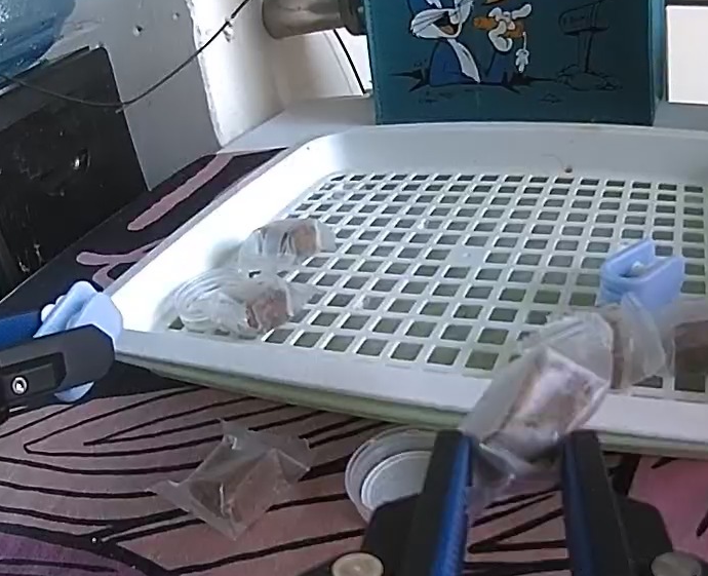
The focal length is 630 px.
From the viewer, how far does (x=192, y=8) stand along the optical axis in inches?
22.57

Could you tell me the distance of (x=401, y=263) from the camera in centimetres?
31.4

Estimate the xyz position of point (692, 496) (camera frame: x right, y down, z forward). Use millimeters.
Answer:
(103, 67, 169)

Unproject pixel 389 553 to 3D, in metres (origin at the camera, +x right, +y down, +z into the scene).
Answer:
(0.004, 0.038, 0.084)

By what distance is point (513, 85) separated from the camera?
50.3cm

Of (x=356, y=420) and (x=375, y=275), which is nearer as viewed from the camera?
(x=356, y=420)

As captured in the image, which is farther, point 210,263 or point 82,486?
point 210,263

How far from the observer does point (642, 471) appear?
0.185 m

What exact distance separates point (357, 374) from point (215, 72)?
50.6cm

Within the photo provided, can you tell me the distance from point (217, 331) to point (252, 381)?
0.081 metres

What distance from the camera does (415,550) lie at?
0.081 m

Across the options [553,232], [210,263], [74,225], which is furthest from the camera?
[74,225]

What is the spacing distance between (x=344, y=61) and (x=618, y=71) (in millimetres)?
450

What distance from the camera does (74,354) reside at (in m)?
0.194

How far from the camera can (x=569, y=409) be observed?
0.117m

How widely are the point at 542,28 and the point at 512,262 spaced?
0.279 m

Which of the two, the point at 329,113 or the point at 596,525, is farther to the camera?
the point at 329,113

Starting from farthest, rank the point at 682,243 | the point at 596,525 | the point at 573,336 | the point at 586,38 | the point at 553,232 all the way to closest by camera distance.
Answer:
the point at 586,38
the point at 553,232
the point at 682,243
the point at 573,336
the point at 596,525

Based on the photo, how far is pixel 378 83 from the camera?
558mm

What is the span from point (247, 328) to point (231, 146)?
0.369 meters

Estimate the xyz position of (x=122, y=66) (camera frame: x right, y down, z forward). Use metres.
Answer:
(-0.269, -0.237, 0.640)

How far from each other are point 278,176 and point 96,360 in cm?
22.9

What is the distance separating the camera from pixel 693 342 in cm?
19.2
